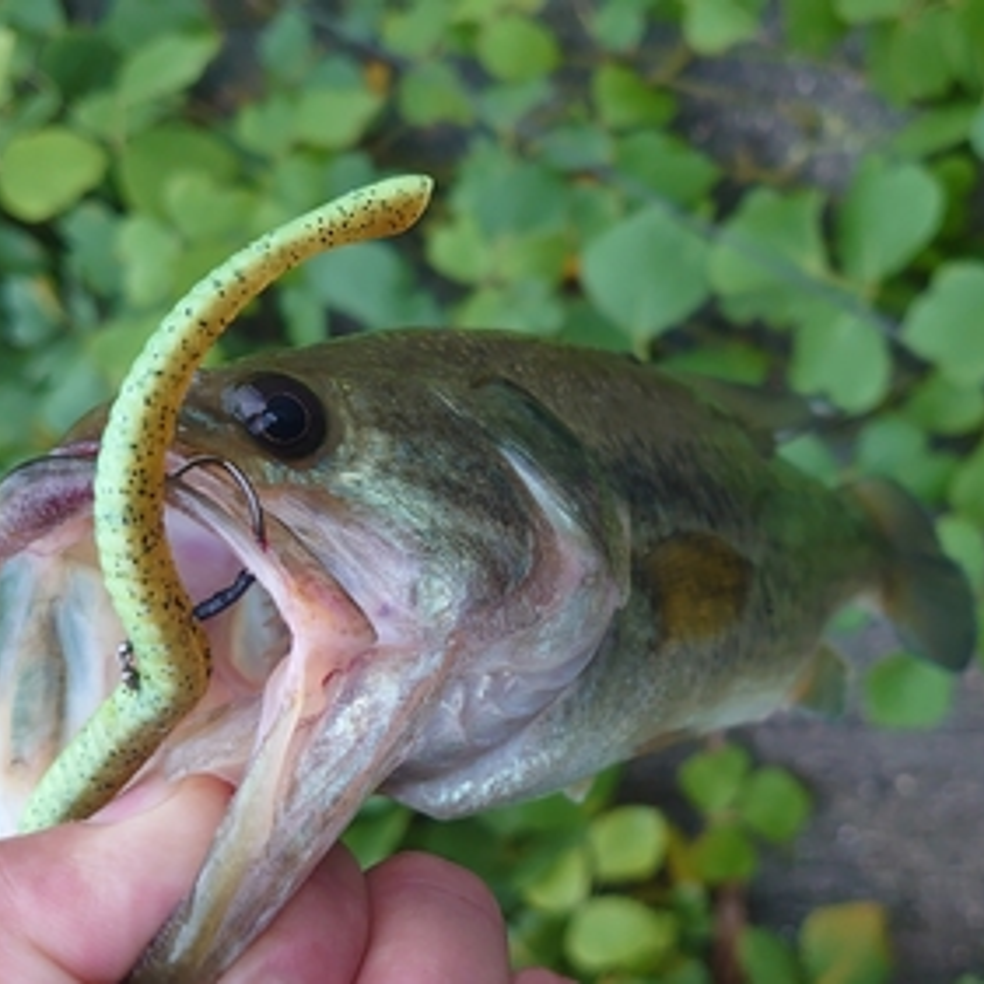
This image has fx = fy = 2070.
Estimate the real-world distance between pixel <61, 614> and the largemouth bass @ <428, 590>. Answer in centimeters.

Approximately 5.1 centimeters.

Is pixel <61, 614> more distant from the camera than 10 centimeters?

Yes.

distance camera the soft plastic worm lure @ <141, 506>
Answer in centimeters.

Approximately 23.1 centimeters.

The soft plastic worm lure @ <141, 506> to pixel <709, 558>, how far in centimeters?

Approximately 11.5 centimeters.

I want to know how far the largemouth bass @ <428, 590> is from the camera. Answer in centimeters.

Approximately 26.2 centimeters.

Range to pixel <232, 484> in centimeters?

Approximately 25.0 centimeters.

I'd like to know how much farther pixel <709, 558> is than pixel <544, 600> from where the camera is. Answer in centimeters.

Approximately 4.7 centimeters.

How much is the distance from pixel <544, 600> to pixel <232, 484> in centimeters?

Approximately 4.9 centimeters.

